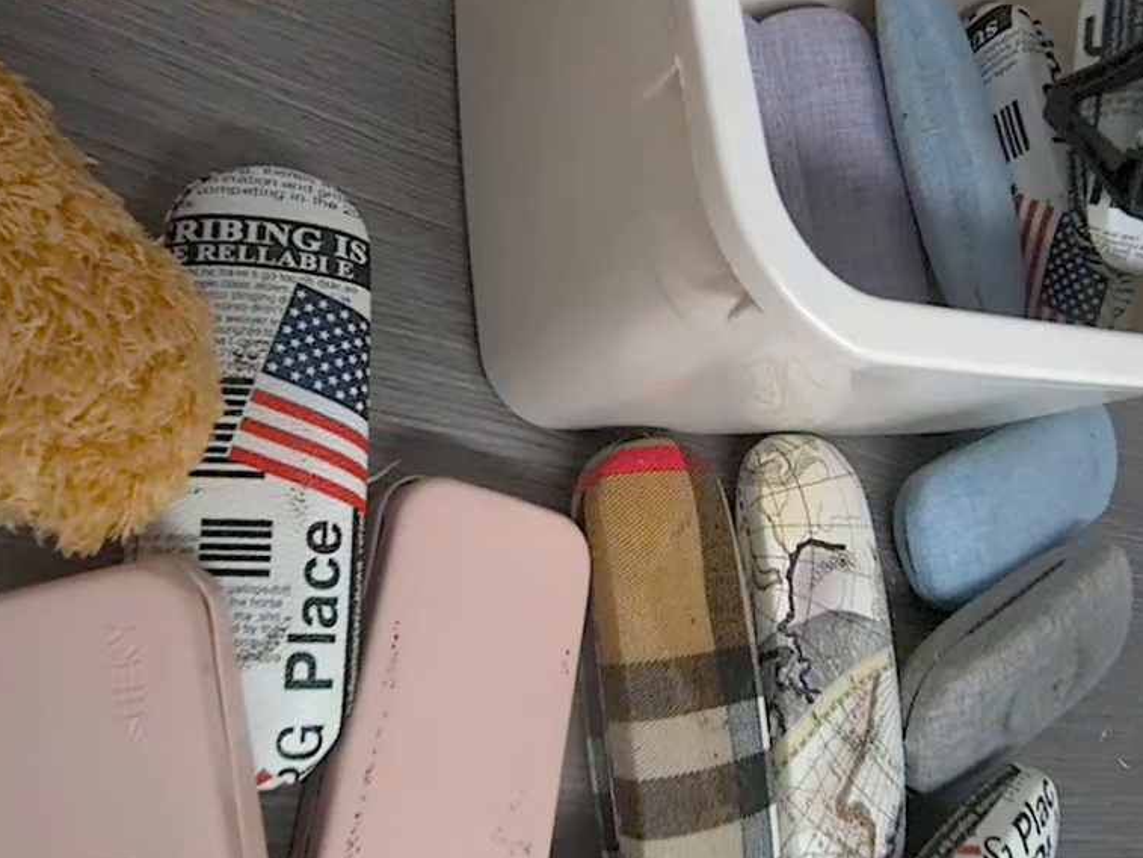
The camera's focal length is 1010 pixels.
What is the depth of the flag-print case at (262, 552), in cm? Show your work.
Actual size ≈ 16.4 cm
Opposite edges: (262, 166), (262, 792)
Size in pixels = 792 − 166 = 626 px
Distance from the camera = focal length × actual size ÷ size in pixels = 1010 × 16.4 ÷ 626 = 26.5 cm
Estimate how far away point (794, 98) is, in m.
0.40
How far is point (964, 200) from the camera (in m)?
0.37
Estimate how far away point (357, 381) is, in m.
0.29
